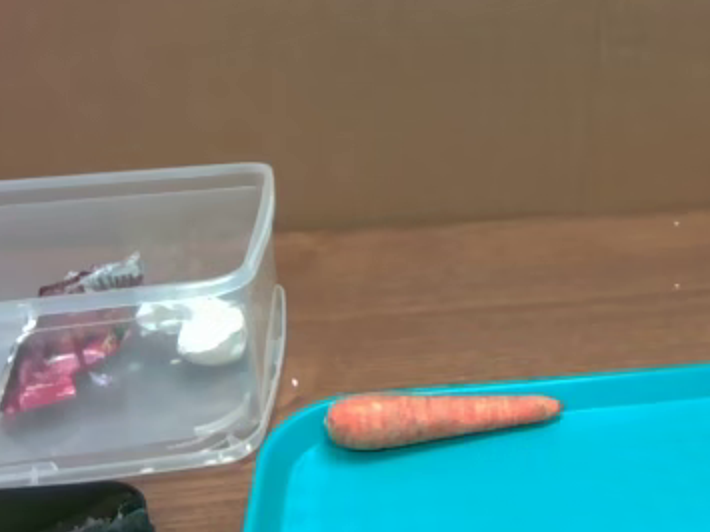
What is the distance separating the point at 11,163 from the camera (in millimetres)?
622

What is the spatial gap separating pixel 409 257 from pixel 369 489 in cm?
27.0

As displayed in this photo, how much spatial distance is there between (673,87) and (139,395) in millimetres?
498

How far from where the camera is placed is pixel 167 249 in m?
0.47

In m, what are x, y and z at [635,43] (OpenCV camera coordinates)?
(0.241, -0.194, 0.538)

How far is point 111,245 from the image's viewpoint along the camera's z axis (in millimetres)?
475

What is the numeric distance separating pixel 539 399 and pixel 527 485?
0.174 feet

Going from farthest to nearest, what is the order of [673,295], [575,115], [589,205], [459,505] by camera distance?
[589,205] → [575,115] → [673,295] → [459,505]

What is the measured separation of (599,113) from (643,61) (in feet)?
0.19

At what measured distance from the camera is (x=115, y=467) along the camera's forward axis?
35.5cm

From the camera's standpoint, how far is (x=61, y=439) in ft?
1.19

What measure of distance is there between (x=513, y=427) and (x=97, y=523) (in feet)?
0.95

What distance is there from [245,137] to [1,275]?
0.22 meters

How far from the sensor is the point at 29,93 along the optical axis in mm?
594

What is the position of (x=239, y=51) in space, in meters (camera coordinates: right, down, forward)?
(-0.092, -0.176, 0.566)

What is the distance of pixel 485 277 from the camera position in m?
0.52

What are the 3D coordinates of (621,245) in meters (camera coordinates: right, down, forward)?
(0.234, -0.019, 0.546)

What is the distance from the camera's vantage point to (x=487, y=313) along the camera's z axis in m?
0.47

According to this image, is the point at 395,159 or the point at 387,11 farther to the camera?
the point at 395,159

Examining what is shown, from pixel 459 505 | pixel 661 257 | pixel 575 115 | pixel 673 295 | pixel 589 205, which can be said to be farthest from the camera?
pixel 589 205

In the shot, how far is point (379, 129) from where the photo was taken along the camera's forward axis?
1.928 ft

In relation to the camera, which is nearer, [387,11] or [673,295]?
[673,295]

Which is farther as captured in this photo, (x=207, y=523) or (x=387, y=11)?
(x=387, y=11)
